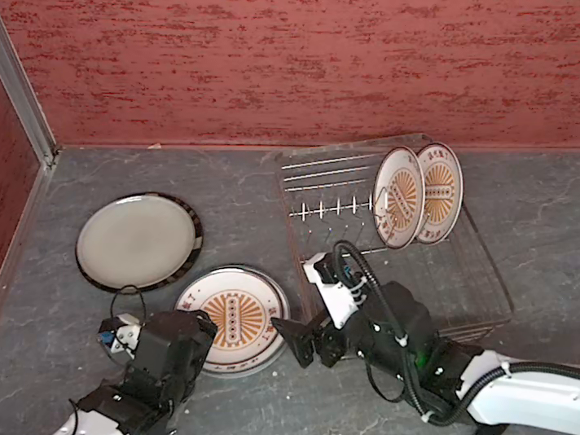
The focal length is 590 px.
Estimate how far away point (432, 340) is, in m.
0.675
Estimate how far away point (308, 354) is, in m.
0.757
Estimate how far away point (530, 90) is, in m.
1.170
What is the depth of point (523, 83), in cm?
115.3
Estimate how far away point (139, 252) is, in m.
1.044
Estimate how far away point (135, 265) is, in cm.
102.8
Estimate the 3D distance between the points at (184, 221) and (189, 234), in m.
0.036
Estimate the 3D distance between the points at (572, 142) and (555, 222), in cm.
24.2
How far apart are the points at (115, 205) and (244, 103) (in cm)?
32.2
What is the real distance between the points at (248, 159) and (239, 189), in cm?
8.9
